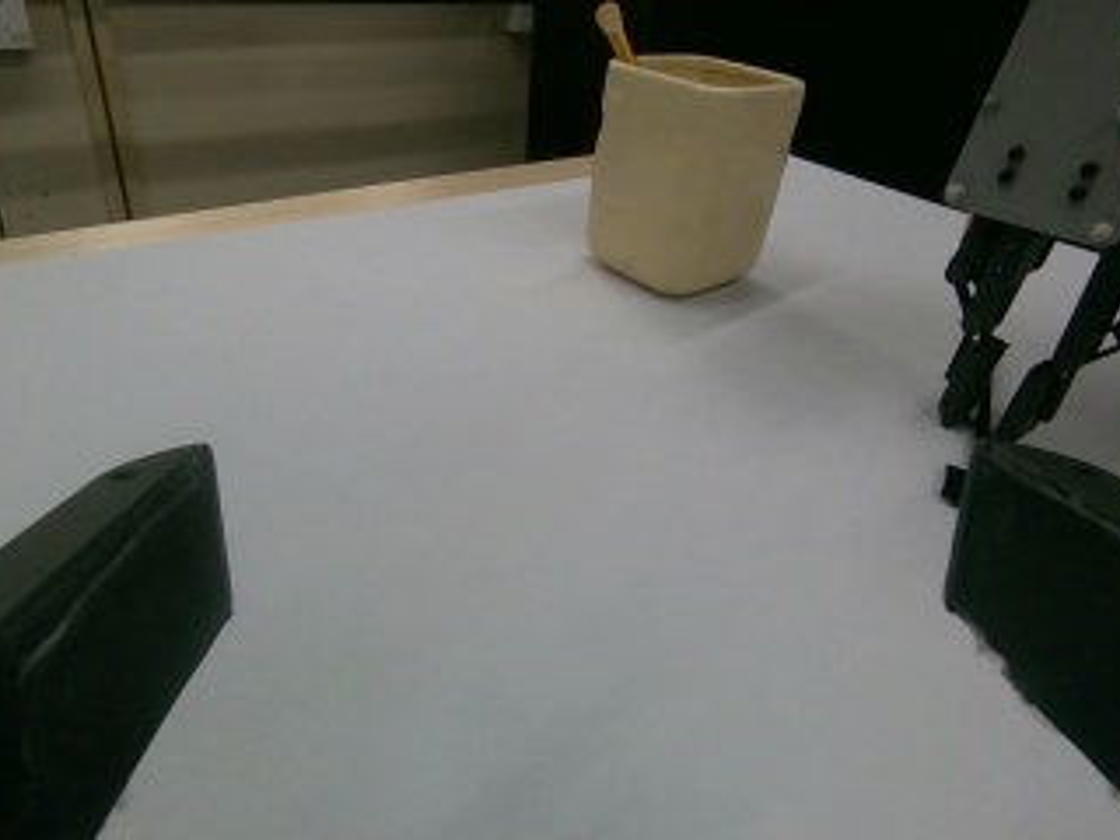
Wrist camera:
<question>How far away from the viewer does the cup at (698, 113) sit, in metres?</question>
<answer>Depth: 0.359 metres.</answer>
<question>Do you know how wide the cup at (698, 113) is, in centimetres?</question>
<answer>It measures about 9.7 centimetres.</answer>
